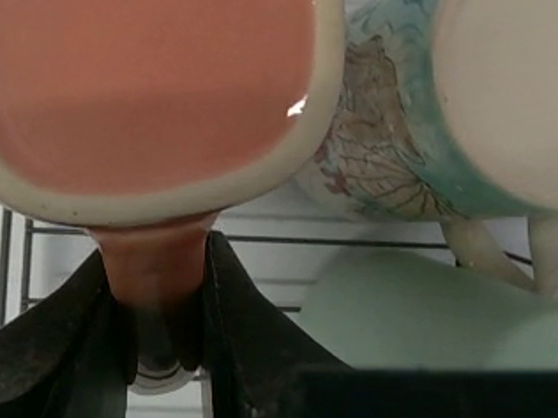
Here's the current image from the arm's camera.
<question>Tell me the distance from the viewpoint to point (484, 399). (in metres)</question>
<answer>Estimated at 0.035m.</answer>
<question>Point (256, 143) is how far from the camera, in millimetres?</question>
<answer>That's 94mm.</answer>
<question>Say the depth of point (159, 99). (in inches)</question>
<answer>The depth is 3.6in.</answer>
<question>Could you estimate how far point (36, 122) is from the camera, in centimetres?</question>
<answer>Depth: 8.7cm.</answer>
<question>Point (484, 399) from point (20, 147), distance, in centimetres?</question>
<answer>About 6.9cm apart.</answer>
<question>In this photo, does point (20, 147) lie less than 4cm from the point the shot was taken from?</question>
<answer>no</answer>
